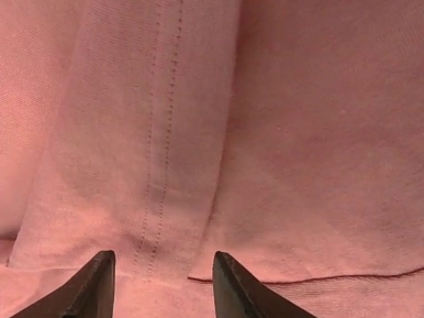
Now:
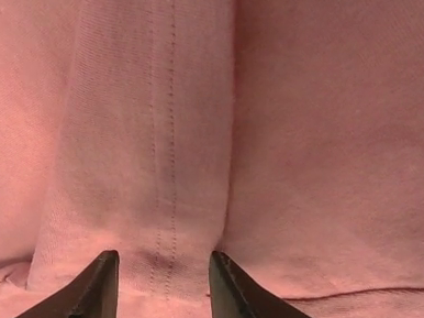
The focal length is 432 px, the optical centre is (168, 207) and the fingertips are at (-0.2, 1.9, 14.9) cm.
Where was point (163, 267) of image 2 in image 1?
[146, 251]
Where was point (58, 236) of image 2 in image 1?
[46, 215]
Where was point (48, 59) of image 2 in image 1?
[49, 41]
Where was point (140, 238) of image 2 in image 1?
[127, 221]
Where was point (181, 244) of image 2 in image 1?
[167, 230]
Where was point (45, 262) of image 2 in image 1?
[31, 240]
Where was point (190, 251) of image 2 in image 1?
[175, 237]
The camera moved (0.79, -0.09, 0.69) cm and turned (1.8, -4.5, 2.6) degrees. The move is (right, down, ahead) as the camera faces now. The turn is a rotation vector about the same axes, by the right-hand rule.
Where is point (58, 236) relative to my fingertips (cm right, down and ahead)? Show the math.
Same point in image 1: (46, 215)
Lens distortion: small
Without the rotation = (46, 215) rotated by (-1.8, 4.5, -2.6) degrees = (83, 233)
Parallax in x = 83 - 58 = 25 px
Pixels from centre = 83 - 168 = -85 px
Depth = (focal length * move right - pixels from centre * move ahead) / parallax = (432 * 0.79 - (-85) * 0.69) / 25 = (341.28 - (-58.65)) / 25 = 399.93 / 25 = 16.0 cm
Right of the camera = (x - centre x) * depth / focal length = (58 - 168) * 16.0 / 432 = -4.1 cm
Down from the camera = (y - centre y) * depth / focal length = (236 - 207) * 16.0 / 432 = 1.1 cm
From the fingertips = (right, down, depth) - fingertips = (-4.1, 1.1, 16.0) - (-0.2, 1.9, 14.9) = (-3.9, -0.8, 1.1) cm
Would closing now pinch that exact spot? maybe
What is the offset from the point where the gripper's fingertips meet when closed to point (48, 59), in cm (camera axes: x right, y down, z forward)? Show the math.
Same point in image 1: (49, 41)
Lens distortion: small
Without the rotation = (49, 41) rotated by (-1.8, 4.5, -2.6) degrees = (79, 64)
Parallax in x = 79 - 48 = 31 px
Pixels from centre = 79 - 168 = -89 px
Depth = (focal length * move right - pixels from centre * move ahead) / parallax = (432 * 0.79 - (-89) * 0.69) / 31 = (341.28 - (-61.41)) / 31 = 402.69 / 31 = 13.0 cm
Right of the camera = (x - centre x) * depth / focal length = (48 - 168) * 13.0 / 432 = -3.6 cm
Down from the camera = (y - centre y) * depth / focal length = (59 - 207) * 13.0 / 432 = -4.5 cm
From the fingertips = (right, down, depth) - fingertips = (-3.6, -4.5, 13.0) - (-0.2, 1.9, 14.9) = (-3.4, -6.4, -1.9) cm
Would closing now pinch that exact spot? no
